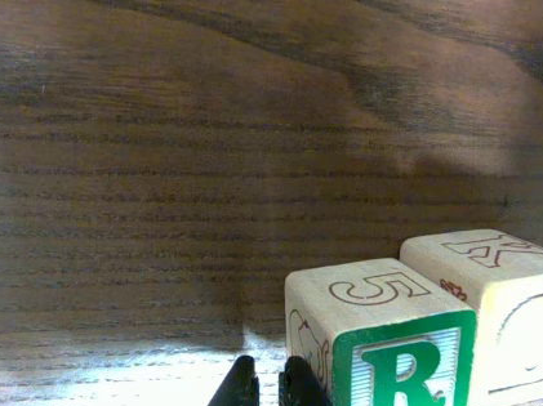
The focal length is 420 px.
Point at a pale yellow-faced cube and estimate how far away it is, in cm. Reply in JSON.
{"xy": [530, 289], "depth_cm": 8.3}
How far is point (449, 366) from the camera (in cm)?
8.2
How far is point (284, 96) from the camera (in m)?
0.090
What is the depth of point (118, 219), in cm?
8.8
